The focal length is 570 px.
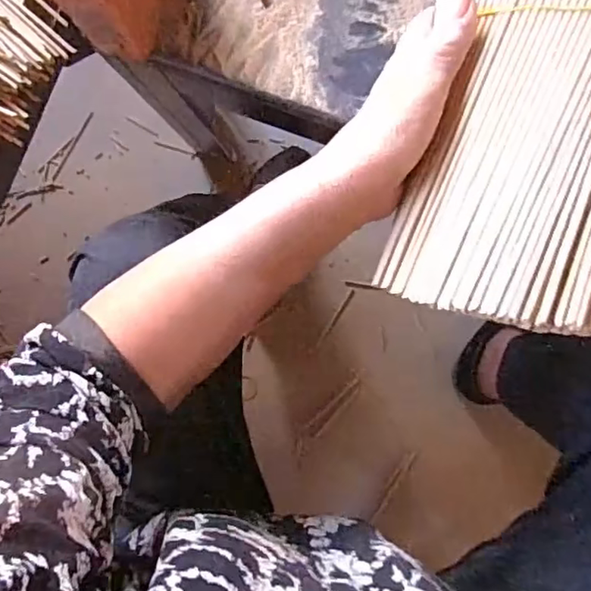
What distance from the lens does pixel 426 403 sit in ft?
2.918

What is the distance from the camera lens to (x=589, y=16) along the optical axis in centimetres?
30.5

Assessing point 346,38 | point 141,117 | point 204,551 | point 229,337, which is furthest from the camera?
point 141,117

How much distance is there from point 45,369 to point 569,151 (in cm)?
30.5

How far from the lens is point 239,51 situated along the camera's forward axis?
0.441 meters

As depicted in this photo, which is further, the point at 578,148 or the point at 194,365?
the point at 194,365

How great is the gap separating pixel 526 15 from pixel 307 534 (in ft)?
1.174

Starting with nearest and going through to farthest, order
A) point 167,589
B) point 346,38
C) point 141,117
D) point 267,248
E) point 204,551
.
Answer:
point 167,589 → point 204,551 → point 267,248 → point 346,38 → point 141,117

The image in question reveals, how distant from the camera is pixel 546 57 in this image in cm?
31.0

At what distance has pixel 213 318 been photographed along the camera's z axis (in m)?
0.362

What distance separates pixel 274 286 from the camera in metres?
0.370

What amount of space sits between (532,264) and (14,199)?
0.828m

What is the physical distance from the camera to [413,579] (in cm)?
36.6

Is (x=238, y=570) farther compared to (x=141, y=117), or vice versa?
(x=141, y=117)

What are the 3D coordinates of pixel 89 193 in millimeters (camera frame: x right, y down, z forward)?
(-351, -174, 896)

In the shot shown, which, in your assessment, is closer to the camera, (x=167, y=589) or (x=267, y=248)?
(x=167, y=589)

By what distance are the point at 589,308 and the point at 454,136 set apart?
11.2cm

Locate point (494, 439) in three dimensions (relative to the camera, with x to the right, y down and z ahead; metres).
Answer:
(0.260, 0.188, 0.859)

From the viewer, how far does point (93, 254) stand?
1.334ft

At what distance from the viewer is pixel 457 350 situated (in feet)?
2.806

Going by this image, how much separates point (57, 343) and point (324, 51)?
0.299m

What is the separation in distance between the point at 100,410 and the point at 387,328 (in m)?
0.609

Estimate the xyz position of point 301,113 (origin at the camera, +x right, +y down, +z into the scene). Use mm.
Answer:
(2, -150, 449)
